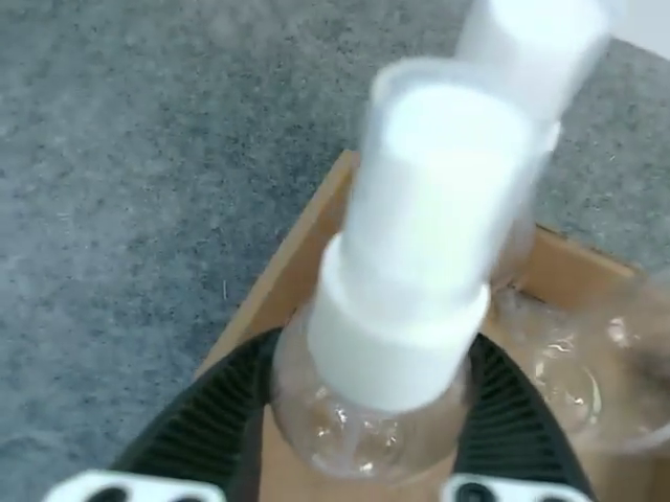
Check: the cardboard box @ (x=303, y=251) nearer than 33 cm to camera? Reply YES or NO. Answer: YES
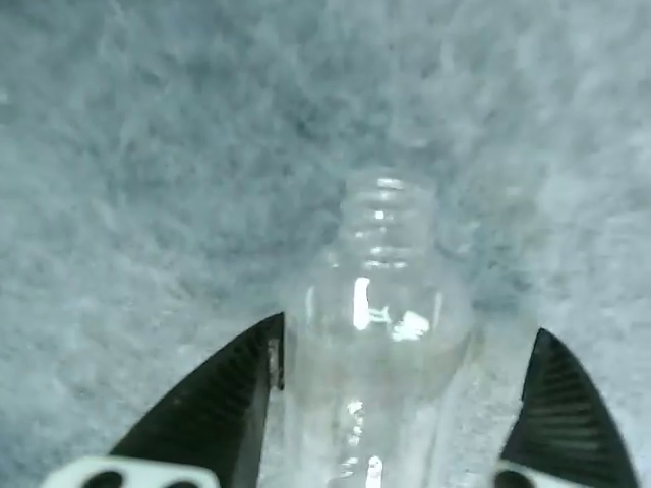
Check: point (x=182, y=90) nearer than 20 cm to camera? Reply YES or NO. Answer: YES
